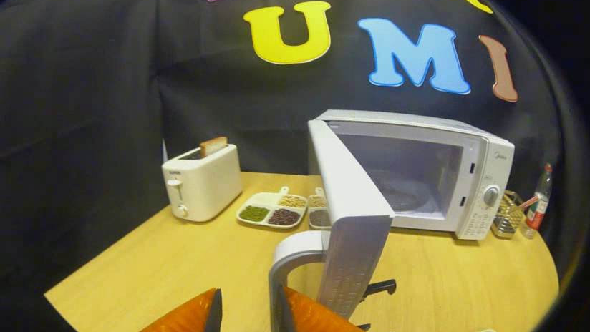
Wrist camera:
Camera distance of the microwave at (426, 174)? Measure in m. That's 0.543 metres.
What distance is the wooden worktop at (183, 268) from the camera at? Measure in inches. 13.5 inches.
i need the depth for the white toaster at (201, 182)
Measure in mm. Maybe 465 millimetres.
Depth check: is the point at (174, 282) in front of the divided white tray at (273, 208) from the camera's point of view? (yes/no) Yes.
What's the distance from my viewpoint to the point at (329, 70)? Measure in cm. It's 69.9 centimetres away.
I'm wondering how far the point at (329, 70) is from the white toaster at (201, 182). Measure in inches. It comes to 21.9 inches.
